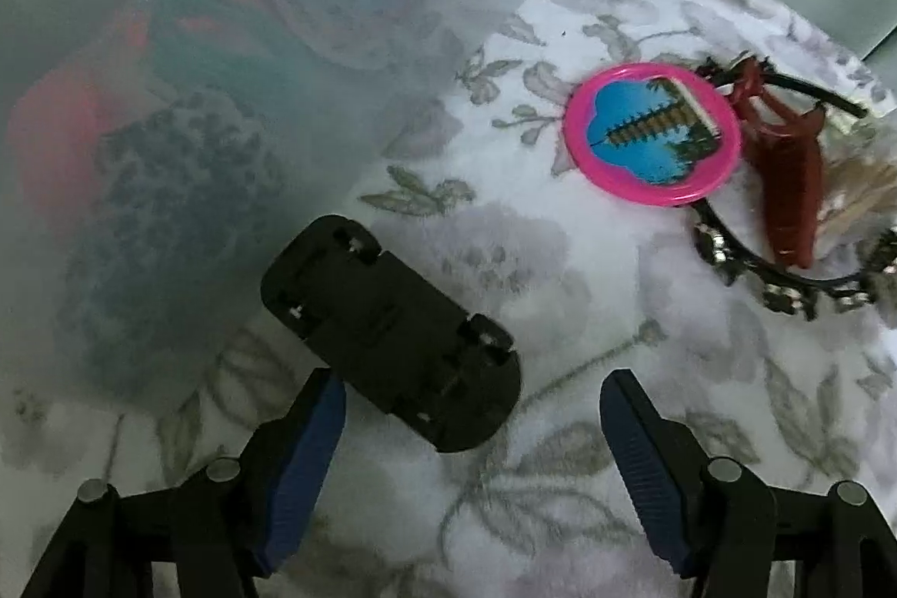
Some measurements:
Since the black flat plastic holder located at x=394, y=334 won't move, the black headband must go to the left in the image to meet it.
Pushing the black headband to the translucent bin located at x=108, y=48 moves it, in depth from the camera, closer
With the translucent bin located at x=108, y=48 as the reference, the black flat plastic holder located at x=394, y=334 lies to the right in the picture.
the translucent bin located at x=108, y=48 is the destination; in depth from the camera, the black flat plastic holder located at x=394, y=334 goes closer
